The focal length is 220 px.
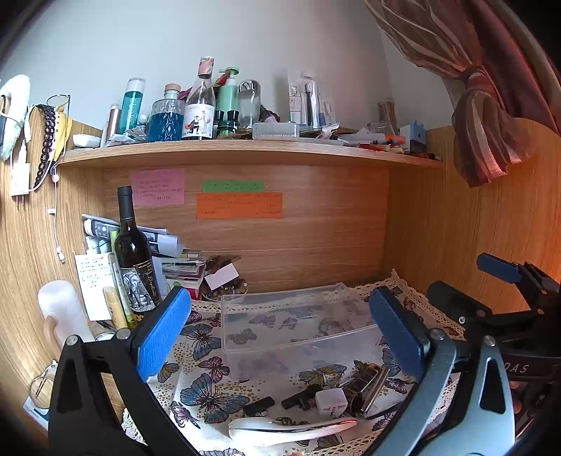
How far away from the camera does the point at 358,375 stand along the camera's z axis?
0.264m

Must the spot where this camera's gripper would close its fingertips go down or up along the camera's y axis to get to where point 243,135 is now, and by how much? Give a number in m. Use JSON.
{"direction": "up", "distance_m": 0.164}

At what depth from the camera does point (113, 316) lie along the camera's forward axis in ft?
1.018

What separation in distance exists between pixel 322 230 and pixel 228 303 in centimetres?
29.8

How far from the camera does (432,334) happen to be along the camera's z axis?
6.1 centimetres

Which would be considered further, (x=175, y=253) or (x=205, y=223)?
(x=205, y=223)

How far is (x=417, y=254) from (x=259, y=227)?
0.402m

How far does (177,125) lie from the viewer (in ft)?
0.940

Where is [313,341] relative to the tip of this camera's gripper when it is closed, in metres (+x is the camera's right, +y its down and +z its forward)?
(0.045, 0.124, 0.135)

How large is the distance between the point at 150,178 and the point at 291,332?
465 millimetres

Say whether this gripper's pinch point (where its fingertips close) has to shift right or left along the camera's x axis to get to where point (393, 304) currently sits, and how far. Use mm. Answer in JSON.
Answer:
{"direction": "right", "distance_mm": 53}

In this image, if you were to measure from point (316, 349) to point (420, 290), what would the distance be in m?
0.333

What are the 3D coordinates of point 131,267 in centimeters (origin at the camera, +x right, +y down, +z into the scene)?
(-24.6, 6.8, 28.8)

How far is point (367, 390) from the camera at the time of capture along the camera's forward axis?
0.227 meters

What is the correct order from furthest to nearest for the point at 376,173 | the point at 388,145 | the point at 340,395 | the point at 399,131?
1. the point at 376,173
2. the point at 399,131
3. the point at 388,145
4. the point at 340,395

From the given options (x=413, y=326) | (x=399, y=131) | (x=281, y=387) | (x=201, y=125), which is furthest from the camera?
(x=399, y=131)

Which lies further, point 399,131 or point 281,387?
point 399,131

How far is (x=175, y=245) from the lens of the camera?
1.220 feet

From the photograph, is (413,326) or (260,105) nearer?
(413,326)

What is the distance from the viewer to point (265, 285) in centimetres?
55.2

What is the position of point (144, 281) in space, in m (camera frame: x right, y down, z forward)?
(-0.233, 0.094, 0.305)

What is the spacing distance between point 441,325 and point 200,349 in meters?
0.495

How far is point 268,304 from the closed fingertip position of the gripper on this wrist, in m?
0.359

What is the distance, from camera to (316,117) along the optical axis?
45.7cm

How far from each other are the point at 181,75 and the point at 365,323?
744 mm

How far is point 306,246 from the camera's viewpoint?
0.557 metres

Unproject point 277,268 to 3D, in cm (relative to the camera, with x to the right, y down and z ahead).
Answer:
(-0.9, 11.0, 55.2)
